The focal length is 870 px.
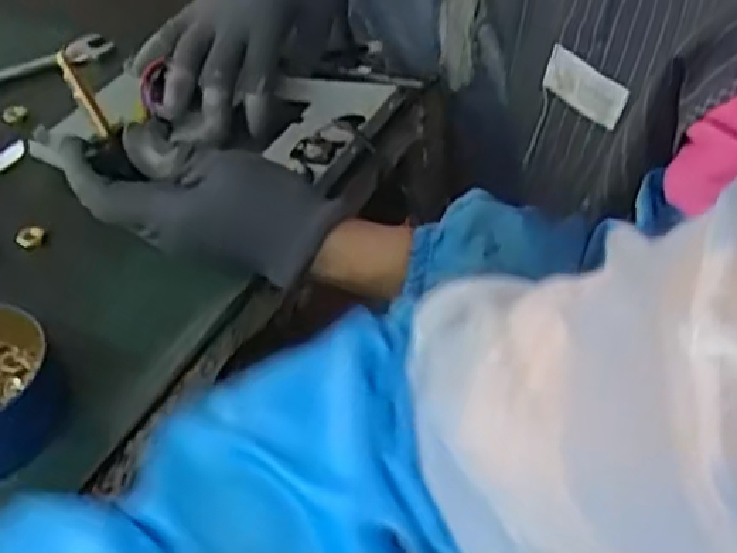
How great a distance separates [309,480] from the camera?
0.276 meters

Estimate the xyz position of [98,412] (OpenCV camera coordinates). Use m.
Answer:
(-0.144, 0.073, 0.461)

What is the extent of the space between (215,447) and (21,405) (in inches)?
8.19

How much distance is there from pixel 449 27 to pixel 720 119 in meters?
0.325

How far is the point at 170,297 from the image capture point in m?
0.520

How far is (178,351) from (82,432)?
6.8cm

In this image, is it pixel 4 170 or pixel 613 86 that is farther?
pixel 4 170

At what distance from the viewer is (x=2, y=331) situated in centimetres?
50.2

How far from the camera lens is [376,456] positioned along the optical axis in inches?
11.23

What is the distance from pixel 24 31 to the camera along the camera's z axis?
0.778m

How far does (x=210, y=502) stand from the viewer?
0.275 metres

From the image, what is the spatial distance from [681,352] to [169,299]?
37.2cm

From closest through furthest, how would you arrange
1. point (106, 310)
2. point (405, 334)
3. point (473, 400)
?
point (473, 400) → point (405, 334) → point (106, 310)

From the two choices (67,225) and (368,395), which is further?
(67,225)

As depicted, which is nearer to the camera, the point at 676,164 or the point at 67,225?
the point at 676,164

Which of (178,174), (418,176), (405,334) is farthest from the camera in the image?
(418,176)

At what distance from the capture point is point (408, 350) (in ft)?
0.999

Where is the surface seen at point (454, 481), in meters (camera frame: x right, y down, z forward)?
(0.029, 0.068, 0.283)

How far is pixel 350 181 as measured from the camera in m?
0.626

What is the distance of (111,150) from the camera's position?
1.568ft

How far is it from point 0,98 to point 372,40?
0.957ft

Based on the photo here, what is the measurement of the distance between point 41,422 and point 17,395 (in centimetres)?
1.8

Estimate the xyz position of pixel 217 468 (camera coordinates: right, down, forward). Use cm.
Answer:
(-5.0, 6.3, 28.0)
